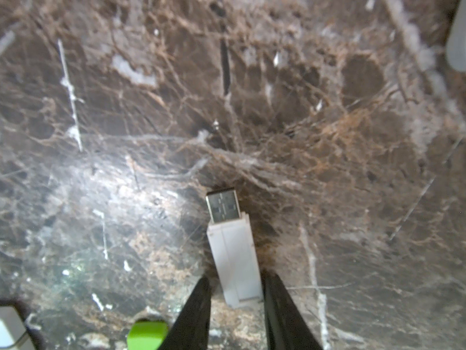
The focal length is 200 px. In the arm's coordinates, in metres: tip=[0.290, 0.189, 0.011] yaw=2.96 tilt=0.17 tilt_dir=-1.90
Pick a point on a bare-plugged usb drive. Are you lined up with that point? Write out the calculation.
Bare-plugged usb drive: pixel (236, 269)
Where the gripper would land: (239, 285)
Offset right in the image ≈ -0.002 m
Offset up in the image ≈ 0.019 m
Image right, in the arm's axes = (cos(yaw), sin(yaw)) = (cos(2.96), sin(2.96)) = (-0.984, 0.181)
Image up, in the arm's axes = (-sin(yaw), cos(yaw)) = (-0.181, -0.984)
Move = offset right × image right + offset up × image up = -0.002 × (-0.984, 0.181) + 0.019 × (-0.181, -0.984) = (-0.001, -0.019) m
Target = tip + move = (0.290, 0.189) + (-0.001, -0.019) = (0.289, 0.170) m
Distance to move = √((-0.001)² + (-0.019)²) = 0.019 m
Lined up (within 0.02 m)? 0.019 < 0.02, so yes
